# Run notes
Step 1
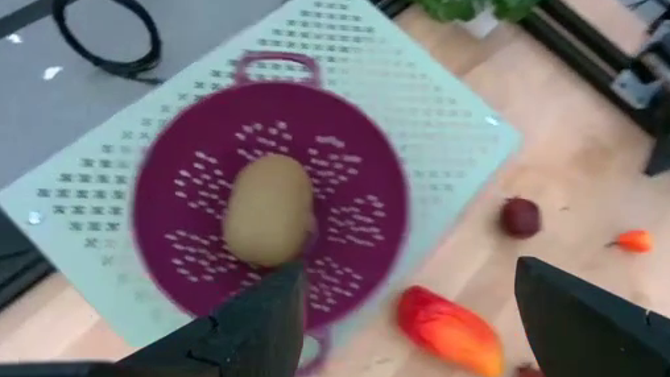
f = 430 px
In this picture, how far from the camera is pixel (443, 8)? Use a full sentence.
In this image, the depth of pixel (443, 8) is roughly 510 millimeters.
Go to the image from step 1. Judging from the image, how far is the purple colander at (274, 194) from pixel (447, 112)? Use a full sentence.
The Euclidean distance from the purple colander at (274, 194) to pixel (447, 112) measures 171 millimeters.
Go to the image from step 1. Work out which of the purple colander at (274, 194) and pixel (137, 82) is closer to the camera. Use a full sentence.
Of the two, the purple colander at (274, 194) and pixel (137, 82), the one nearest the camera is the purple colander at (274, 194).
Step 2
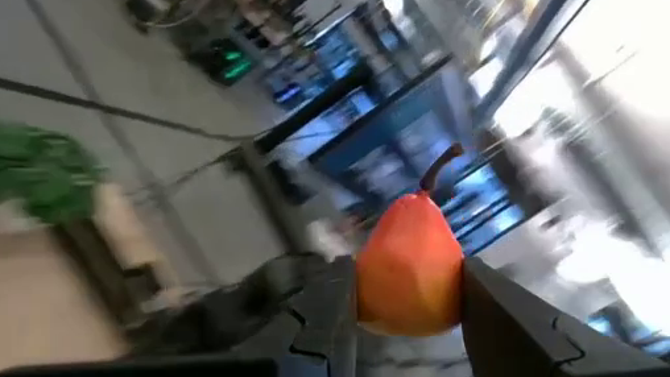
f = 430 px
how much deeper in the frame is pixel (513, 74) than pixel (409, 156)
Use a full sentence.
The camera's distance to pixel (513, 74) is greater than its distance to pixel (409, 156) by 2555 millimeters.
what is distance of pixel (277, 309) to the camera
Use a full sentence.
The depth at pixel (277, 309) is 480 millimeters.
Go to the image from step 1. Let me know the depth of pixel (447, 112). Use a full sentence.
The distance between the lens and pixel (447, 112) is 348 millimeters.
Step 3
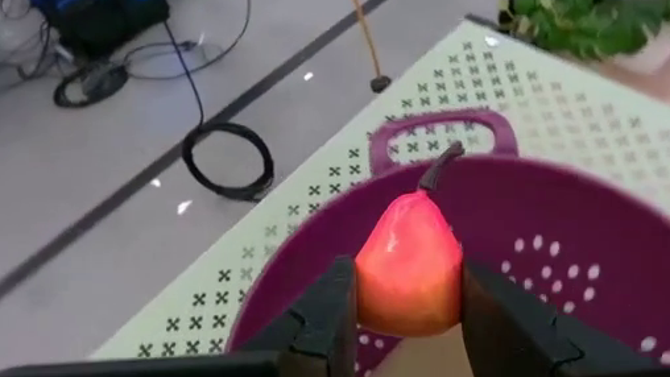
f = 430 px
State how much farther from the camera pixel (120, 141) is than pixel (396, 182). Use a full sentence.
Compared with pixel (396, 182), pixel (120, 141) is farther from the lens by 1568 millimeters.
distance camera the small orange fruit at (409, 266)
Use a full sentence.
Relative to the camera, the small orange fruit at (409, 266) sits at a depth of 102 millimeters.
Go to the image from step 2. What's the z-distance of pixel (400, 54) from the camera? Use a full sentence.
Seen from the camera, pixel (400, 54) lies at a depth of 4811 millimeters.
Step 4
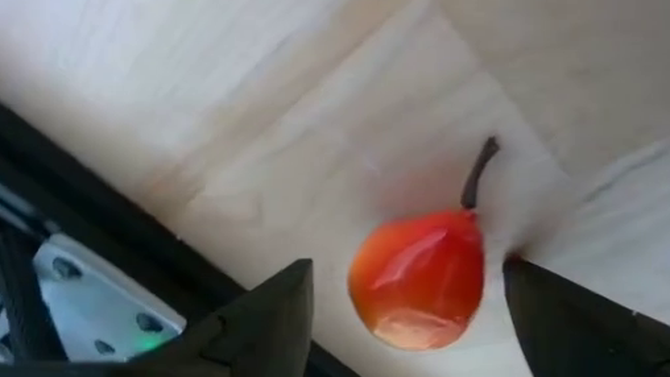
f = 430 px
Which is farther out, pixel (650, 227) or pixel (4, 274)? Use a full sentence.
Of pixel (650, 227) and pixel (4, 274), the one with the larger depth is pixel (4, 274).
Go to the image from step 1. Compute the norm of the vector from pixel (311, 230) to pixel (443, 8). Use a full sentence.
Pixel (311, 230) and pixel (443, 8) sit about 357 millimeters from each other.
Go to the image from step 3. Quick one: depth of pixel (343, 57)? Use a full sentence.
The camera is separated from pixel (343, 57) by 1771 millimeters.
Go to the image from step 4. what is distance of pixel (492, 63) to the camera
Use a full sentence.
The z-distance from the camera to pixel (492, 63) is 68 millimeters.
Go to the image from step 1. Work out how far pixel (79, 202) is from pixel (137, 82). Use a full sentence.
The segment joining pixel (79, 202) and pixel (137, 82) has a length of 1262 millimeters.
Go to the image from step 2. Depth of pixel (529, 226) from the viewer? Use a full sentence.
The z-distance from the camera to pixel (529, 226) is 4197 millimeters.
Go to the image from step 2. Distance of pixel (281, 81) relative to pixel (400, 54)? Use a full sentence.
Pixel (400, 54) and pixel (281, 81) sit about 1468 millimeters from each other.
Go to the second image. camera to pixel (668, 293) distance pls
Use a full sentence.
Pixel (668, 293) sits 3570 millimeters from the camera.
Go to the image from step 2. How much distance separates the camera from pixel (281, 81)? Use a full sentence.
Along the camera's viewing axis, pixel (281, 81) is 5268 millimeters out.
